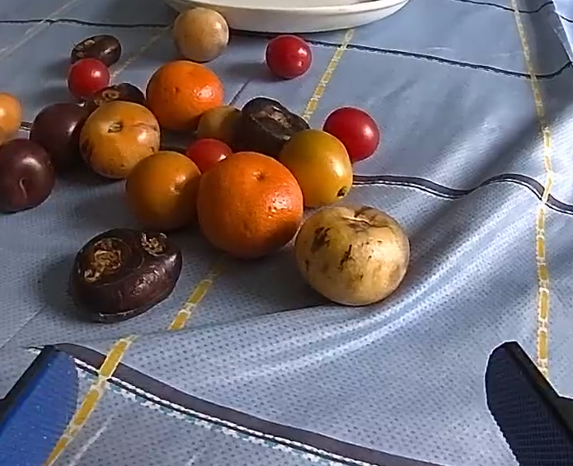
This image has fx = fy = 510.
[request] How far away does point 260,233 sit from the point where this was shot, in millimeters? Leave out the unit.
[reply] 212
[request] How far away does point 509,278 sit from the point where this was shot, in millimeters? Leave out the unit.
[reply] 219
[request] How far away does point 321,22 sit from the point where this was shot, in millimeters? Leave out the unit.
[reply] 368
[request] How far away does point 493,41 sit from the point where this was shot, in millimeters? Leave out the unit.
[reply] 410
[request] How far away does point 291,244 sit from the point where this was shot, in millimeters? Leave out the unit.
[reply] 233
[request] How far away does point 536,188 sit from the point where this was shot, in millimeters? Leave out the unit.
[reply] 254
